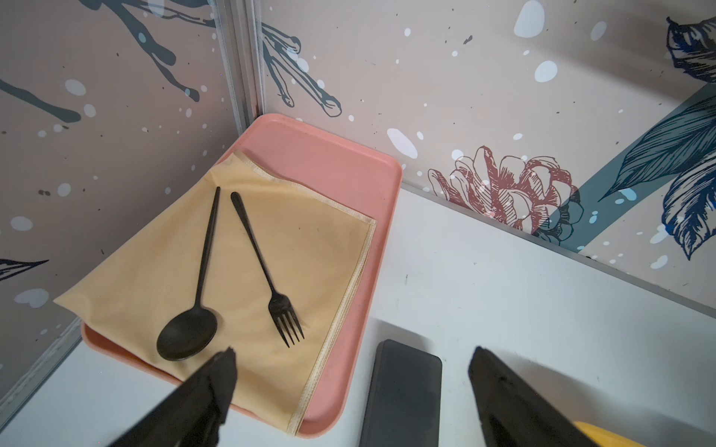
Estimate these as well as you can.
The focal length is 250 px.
(1) Imagine the robot picked up the black case at column 402, row 391 and placed it at the pink tray at column 340, row 163. Would it have moved the object closer to the camera or farther from the camera?
Options: closer | farther
Solution: farther
(2) Should the gripper go down or up in the frame to widen its gap from the black case at column 402, row 391?
Options: up | down
Solution: up
(3) Is the pink tray at column 340, row 163 located left or right of the gripper in the camera view?
Options: right | left
Solution: left
(4) If the black case at column 402, row 391 moves to the left, does it get farther from the gripper?
Options: Yes | No
Solution: No
(5) Is the pink tray at column 340, row 163 down or up from the black case at column 402, row 391 as it appears in the image?
Options: up | down
Solution: up
